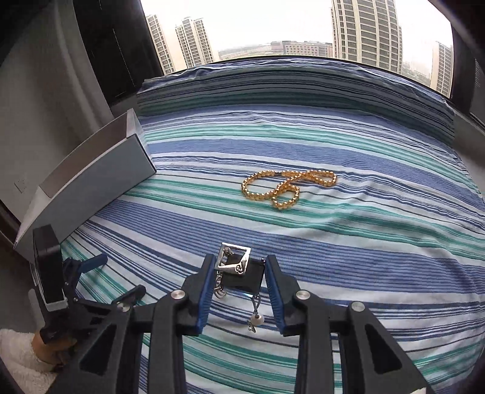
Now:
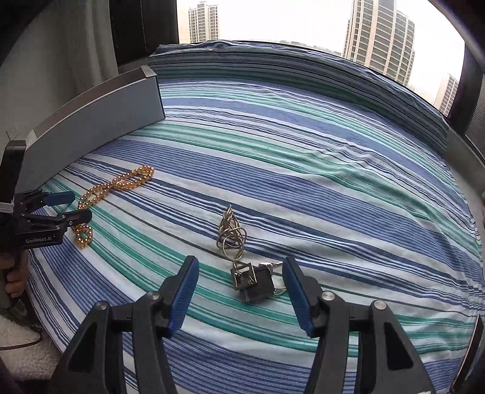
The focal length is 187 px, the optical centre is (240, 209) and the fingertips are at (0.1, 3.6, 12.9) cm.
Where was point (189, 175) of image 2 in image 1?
[182, 245]
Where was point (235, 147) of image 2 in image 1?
[223, 204]
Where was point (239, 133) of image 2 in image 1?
[227, 185]
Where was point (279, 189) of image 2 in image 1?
[266, 253]
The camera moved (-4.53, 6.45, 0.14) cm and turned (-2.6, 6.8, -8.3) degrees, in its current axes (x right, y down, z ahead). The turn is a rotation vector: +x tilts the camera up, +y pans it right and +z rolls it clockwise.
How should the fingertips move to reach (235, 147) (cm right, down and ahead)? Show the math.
Same point in image 1: (223, 204)
Lens distortion: too large to triangulate
Depth ≈ 25.4 cm
Right of the camera ≈ -0.6 cm
Down from the camera ≈ -8.8 cm
Offset = (right, down, depth) − fingertips = (-0.6, -8.8, 25.4) − (0.1, 3.6, 12.9) = (-0.7, -12.4, 12.5) cm
Is that point where the fingertips would close? no
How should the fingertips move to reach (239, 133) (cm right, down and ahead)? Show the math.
Same point in image 1: (227, 185)
Lens distortion: too large to triangulate
Depth ≈ 27.6 cm
Right of the camera ≈ -0.1 cm
Down from the camera ≈ -11.9 cm
Offset = (right, down, depth) − fingertips = (-0.1, -11.9, 27.6) − (0.1, 3.6, 12.9) = (-0.2, -15.5, 14.7) cm
Is that point where the fingertips would close? no
